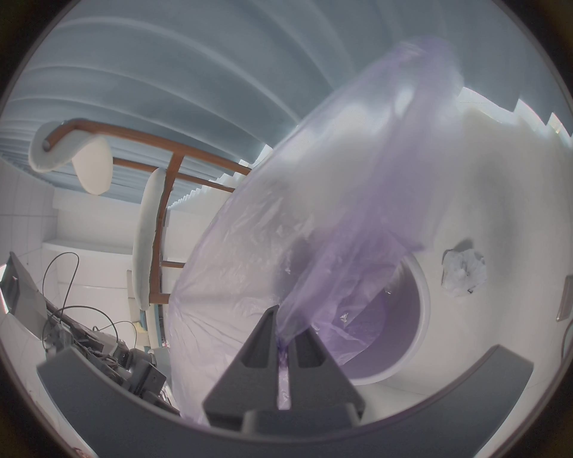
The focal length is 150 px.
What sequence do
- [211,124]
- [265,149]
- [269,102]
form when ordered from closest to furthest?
[269,102] → [211,124] → [265,149]

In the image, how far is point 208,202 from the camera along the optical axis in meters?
1.102

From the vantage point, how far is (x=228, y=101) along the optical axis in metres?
0.356

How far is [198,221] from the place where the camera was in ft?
3.785

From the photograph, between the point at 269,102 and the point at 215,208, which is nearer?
the point at 269,102

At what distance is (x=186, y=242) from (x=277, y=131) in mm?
1261

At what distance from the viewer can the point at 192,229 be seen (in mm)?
1219

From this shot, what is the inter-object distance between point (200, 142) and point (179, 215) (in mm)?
1389

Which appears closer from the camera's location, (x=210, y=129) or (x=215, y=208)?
(x=210, y=129)

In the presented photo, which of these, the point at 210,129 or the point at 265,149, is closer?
the point at 210,129

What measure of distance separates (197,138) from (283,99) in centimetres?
38.1

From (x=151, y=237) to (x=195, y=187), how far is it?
1.323 metres

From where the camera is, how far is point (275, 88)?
0.294 meters

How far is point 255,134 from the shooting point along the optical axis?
1.553ft

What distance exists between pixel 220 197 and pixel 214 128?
1.701 feet

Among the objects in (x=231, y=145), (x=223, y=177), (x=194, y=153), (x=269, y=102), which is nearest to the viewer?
(x=194, y=153)

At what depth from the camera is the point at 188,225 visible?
131.2 cm

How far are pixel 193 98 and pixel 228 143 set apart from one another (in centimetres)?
27.0

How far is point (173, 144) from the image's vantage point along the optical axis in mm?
285

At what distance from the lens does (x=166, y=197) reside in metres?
0.371

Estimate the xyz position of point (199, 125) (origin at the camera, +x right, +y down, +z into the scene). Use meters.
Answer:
(-0.321, -0.391, 0.466)

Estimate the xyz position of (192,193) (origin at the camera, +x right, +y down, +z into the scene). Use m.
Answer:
(-1.007, -0.397, 1.492)

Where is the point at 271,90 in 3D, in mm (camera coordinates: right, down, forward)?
(-34, -339, 296)
